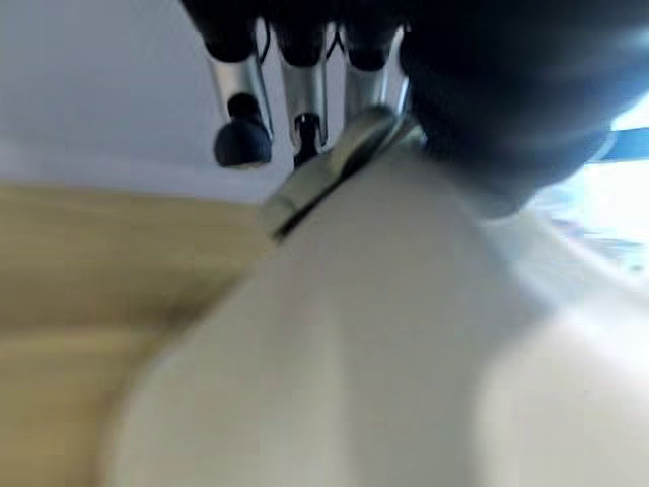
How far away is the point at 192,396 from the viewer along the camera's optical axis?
13.8 centimetres

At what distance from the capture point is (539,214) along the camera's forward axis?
0.090 metres

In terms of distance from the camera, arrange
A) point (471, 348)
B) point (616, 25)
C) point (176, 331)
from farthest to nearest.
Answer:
point (176, 331)
point (471, 348)
point (616, 25)

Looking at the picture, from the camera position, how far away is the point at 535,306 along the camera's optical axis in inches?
2.98

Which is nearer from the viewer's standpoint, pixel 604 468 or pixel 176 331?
pixel 604 468

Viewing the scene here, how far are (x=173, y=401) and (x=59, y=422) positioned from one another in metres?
0.069

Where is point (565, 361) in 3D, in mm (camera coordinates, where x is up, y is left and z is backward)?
(-28, -66, -89)

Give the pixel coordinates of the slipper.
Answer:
[365, 336]

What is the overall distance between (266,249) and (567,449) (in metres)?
0.315

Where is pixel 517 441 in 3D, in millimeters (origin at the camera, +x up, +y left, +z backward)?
(-50, -51, -87)

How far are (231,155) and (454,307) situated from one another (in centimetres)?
8.5

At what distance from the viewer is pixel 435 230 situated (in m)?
0.083

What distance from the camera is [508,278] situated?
0.255ft

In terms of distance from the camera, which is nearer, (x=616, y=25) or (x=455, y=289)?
(x=616, y=25)

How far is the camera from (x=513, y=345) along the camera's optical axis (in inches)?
3.03

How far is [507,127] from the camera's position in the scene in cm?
5.9

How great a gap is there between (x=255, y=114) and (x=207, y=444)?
5.13 inches

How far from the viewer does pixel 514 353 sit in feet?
0.262
